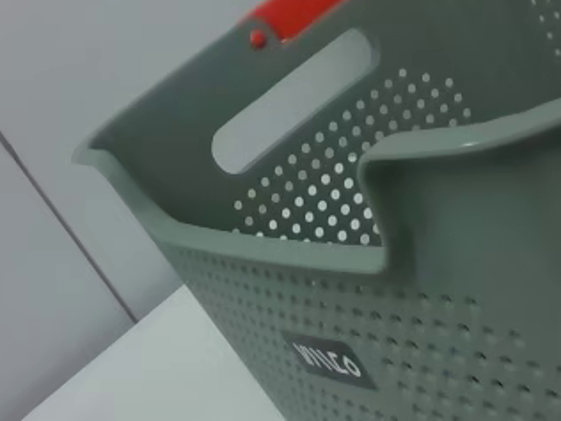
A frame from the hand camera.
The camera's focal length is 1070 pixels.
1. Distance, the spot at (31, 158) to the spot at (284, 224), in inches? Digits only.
14
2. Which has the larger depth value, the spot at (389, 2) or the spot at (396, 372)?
spot at (389, 2)
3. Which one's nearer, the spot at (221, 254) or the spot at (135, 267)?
spot at (221, 254)
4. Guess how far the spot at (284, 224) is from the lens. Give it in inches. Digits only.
22
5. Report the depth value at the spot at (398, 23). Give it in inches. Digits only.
23
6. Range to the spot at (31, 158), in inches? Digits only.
34
